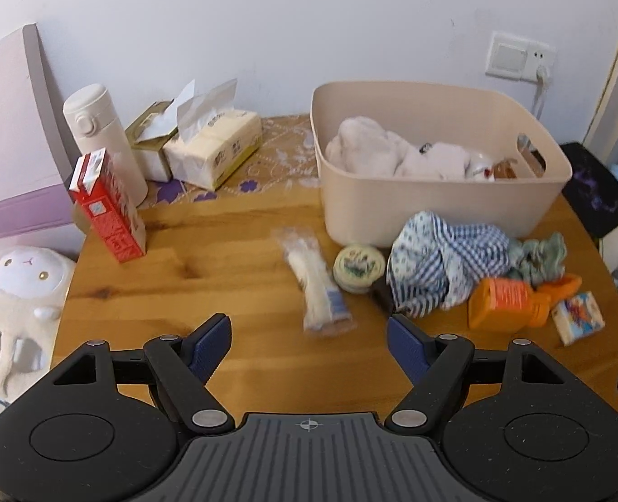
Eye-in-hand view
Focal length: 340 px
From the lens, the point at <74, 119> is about 12 inches away.
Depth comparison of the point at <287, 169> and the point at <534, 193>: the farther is the point at <287, 169>.
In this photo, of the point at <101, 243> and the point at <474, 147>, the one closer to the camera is the point at <101, 243>.
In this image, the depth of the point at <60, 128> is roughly 18 inches.
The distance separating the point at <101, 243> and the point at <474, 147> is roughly 22 inches.
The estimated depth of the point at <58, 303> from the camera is 17 inches.
